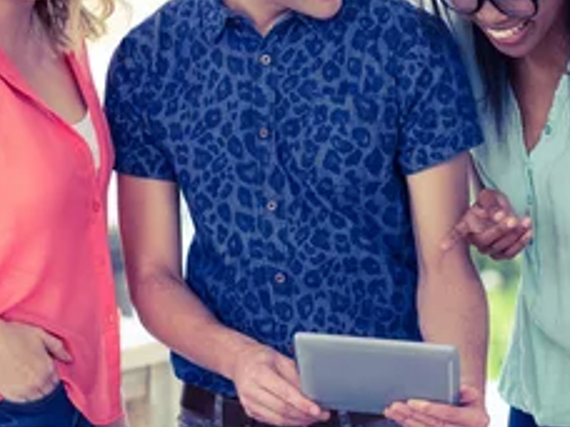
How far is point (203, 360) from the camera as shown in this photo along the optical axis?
9.62 feet

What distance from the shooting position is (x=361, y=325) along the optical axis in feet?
9.68

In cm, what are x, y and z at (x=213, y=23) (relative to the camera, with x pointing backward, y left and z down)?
(-299, 9, -23)

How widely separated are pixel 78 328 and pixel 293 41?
44cm

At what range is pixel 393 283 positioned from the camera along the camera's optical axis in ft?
9.70

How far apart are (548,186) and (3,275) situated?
67cm

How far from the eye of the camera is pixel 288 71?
9.70 ft

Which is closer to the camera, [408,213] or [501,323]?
[408,213]

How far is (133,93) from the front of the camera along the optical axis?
303cm

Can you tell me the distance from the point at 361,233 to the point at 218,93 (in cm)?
25

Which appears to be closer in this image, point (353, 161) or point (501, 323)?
point (353, 161)

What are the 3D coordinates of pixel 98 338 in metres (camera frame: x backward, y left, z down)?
(-2.98, 0.23, 0.15)

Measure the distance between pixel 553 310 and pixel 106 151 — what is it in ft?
1.94

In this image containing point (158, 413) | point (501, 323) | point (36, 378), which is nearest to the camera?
point (36, 378)

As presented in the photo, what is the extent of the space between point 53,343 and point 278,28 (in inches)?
18.6

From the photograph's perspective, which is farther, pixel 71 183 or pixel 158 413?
pixel 158 413

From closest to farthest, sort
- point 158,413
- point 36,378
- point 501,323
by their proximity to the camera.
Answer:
point 36,378 < point 158,413 < point 501,323

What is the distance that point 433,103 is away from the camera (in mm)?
2914

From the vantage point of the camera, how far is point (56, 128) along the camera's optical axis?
2918mm

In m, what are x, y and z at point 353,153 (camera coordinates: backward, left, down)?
(-2.93, -0.08, -0.07)

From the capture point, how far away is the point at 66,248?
2.94 meters

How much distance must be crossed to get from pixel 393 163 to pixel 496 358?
5182 millimetres

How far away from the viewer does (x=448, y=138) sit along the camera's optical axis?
114 inches
